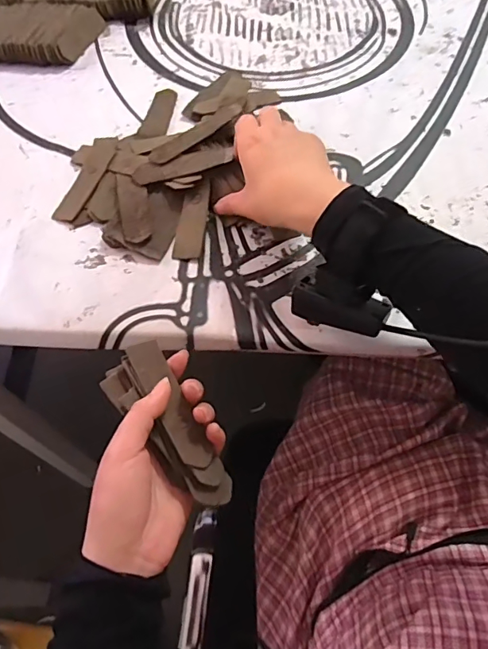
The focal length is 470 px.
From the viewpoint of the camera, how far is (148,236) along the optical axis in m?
0.426

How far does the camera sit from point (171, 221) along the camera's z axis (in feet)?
1.451

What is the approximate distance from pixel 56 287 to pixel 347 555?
0.347 metres

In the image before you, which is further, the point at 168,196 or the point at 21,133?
the point at 21,133

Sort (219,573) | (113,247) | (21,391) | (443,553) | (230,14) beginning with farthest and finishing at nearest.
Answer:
1. (21,391)
2. (219,573)
3. (230,14)
4. (113,247)
5. (443,553)

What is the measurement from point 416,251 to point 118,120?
0.383 m

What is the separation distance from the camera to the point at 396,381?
47.7 cm

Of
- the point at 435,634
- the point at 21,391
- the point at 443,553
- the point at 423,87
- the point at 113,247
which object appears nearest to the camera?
the point at 435,634

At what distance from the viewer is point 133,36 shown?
23.59 inches

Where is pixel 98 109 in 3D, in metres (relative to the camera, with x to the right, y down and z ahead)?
(-0.166, -0.247, 0.532)

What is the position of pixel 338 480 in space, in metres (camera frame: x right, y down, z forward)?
(0.090, 0.148, 0.447)

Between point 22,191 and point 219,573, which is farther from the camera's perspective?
point 219,573

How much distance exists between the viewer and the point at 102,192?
1.495 feet

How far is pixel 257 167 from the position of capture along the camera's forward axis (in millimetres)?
367

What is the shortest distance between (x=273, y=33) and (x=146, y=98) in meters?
0.195

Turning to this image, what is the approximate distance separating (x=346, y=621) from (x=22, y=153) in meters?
0.539

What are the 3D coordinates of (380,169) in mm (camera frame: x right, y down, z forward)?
(138, -157, 473)

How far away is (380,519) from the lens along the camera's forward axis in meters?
0.422

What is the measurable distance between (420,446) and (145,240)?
0.323m

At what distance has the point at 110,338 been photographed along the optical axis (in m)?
0.393

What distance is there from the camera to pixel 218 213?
0.436 metres

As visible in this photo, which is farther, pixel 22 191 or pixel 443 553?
pixel 22 191

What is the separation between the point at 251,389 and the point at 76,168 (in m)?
0.725
